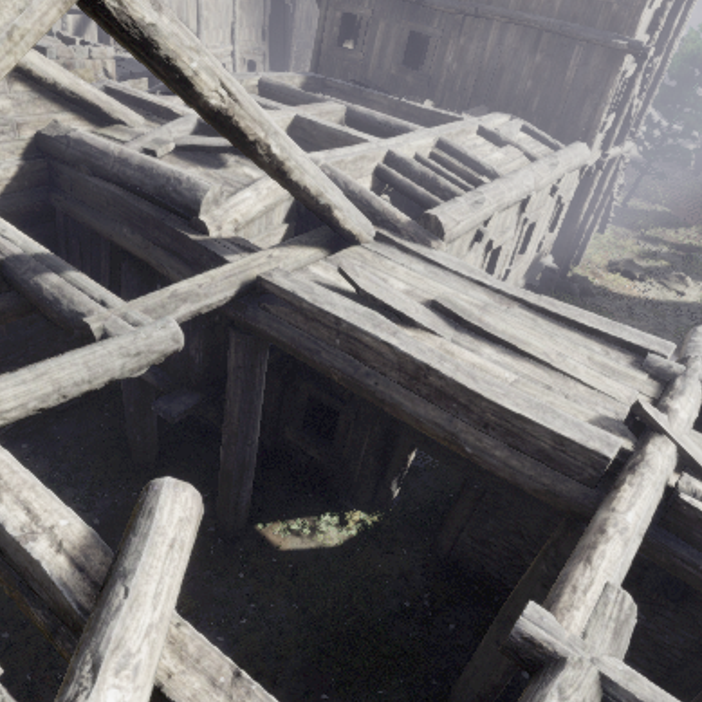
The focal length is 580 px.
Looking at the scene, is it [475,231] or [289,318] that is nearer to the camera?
[289,318]

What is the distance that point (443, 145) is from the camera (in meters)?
12.9

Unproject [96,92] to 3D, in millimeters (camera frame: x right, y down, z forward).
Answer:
(-3979, -3905, 9332)

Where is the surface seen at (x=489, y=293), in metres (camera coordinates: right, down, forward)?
(1.82, -0.70, 8.06)

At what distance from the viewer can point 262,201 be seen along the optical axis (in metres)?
8.48

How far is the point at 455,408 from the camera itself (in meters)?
6.07

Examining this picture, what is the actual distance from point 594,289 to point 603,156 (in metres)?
6.46

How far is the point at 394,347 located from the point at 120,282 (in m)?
4.94

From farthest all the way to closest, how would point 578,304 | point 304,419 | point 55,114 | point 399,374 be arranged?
point 578,304
point 304,419
point 55,114
point 399,374

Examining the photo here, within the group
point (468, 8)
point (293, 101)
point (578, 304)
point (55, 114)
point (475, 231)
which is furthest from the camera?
point (578, 304)

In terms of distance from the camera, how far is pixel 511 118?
642 inches

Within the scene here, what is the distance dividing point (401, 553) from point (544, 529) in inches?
110

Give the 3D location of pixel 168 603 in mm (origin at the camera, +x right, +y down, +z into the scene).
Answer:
(-1050, 1456, 3070)

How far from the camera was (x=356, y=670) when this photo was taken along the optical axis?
27.8 ft

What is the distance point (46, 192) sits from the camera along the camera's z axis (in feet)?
29.9

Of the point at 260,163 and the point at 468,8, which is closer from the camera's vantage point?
the point at 260,163

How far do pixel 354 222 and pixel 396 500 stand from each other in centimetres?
603

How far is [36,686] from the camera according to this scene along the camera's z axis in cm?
737

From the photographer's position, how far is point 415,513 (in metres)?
11.7

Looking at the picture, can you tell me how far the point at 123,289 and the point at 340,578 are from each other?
19.2 feet

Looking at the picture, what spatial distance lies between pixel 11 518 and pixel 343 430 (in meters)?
7.49

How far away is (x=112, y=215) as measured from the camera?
330 inches
